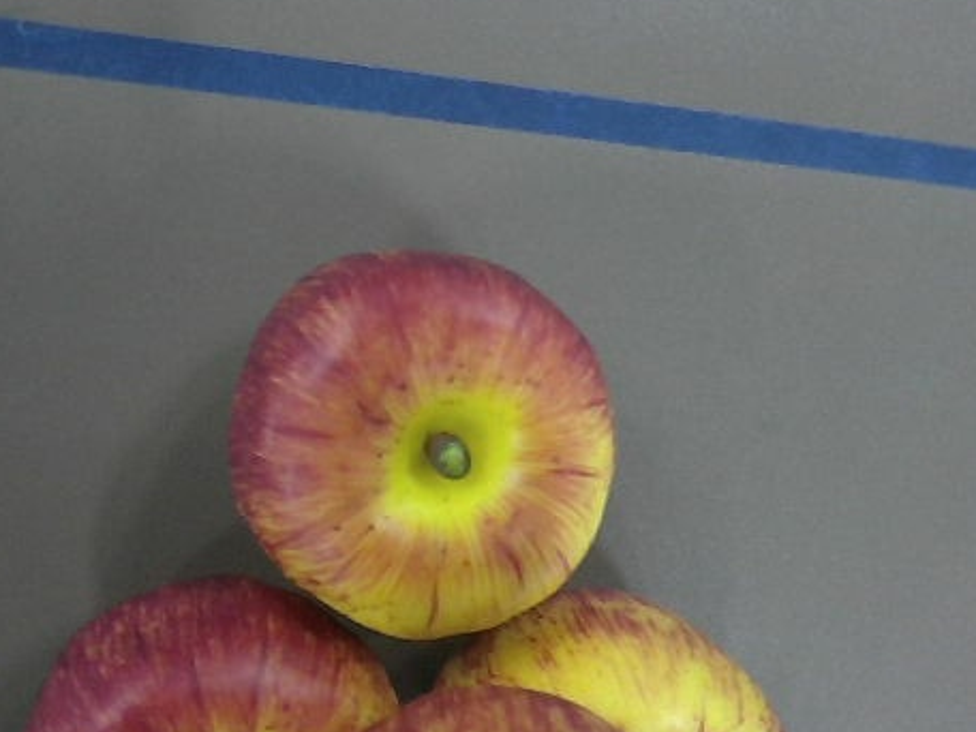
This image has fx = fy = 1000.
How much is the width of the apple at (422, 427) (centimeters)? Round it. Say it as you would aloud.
Seven centimetres.

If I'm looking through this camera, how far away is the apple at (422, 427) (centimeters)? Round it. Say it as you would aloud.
Sixteen centimetres.

